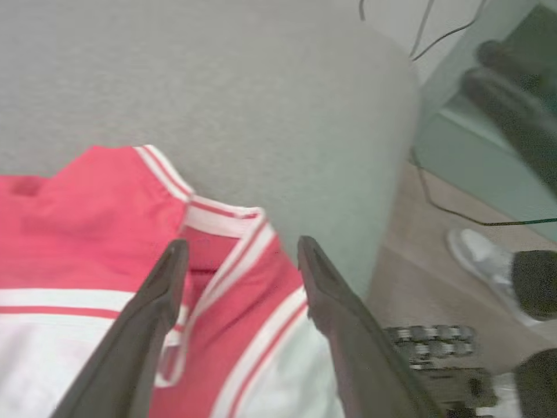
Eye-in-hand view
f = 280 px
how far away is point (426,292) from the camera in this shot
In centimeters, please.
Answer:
About 65.2 cm.
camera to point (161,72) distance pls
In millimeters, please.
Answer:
About 266 mm.
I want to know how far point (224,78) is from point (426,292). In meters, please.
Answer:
About 0.611 m.
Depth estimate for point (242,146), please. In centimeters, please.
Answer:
About 25.4 cm.
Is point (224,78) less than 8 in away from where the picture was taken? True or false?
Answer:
False.
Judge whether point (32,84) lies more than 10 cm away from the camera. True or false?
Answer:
True.
